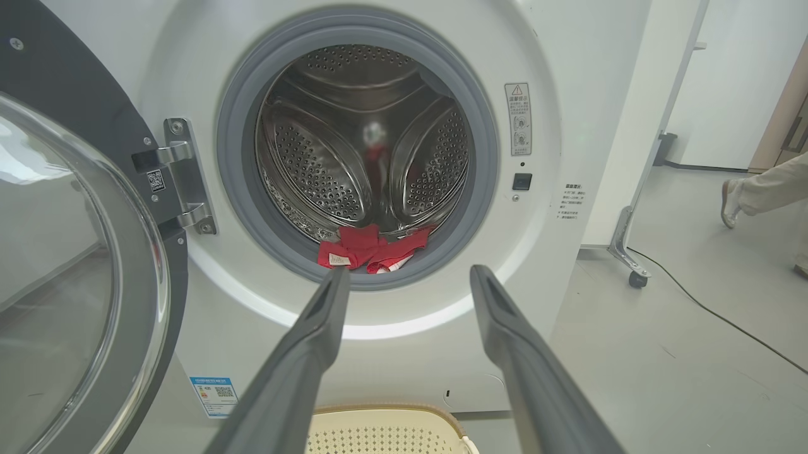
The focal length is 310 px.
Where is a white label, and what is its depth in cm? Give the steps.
Position in the image: (517, 95)
Opposite edges: (516, 83), (523, 155)
Span in pixels = sqrt((523 - 516)^2 + (155 - 83)^2) = 72 px
True span ≈ 7.5 cm
Depth = focal length * true span / span in pixels = 310 * 7.5 / 72 = 32.3 cm
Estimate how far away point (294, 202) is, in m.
0.424
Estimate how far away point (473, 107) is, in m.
0.321
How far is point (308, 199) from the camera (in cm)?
43.2
